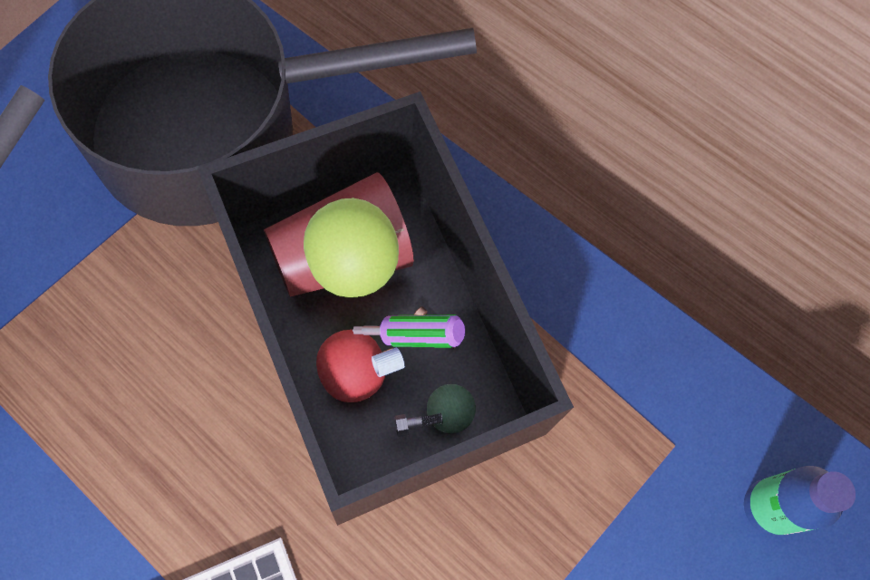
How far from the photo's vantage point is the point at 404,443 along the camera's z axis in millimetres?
794

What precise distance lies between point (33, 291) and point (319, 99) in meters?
0.327

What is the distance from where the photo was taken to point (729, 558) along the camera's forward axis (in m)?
0.784

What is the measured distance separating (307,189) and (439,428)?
0.833 ft

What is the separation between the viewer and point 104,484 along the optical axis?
76.8 cm

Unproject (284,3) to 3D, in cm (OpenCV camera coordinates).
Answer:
(-20.6, -39.1, 122.8)

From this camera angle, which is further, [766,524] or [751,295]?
[751,295]

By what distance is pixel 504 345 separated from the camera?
0.792m

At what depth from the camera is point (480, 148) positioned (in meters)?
1.178

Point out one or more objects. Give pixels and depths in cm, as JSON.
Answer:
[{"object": "cap", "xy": [388, 362], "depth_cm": 74.3}, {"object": "pot", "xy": [191, 91], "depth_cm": 89.3}]

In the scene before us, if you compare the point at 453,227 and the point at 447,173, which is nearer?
the point at 447,173

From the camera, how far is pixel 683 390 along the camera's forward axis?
83.2 cm

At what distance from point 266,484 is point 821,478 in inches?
17.75

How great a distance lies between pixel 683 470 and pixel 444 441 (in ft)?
0.711

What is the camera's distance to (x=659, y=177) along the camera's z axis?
0.962m

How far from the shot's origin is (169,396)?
79.7 cm

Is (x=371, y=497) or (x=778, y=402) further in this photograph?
(x=778, y=402)

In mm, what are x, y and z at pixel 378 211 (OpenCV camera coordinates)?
(-45, -62, 713)
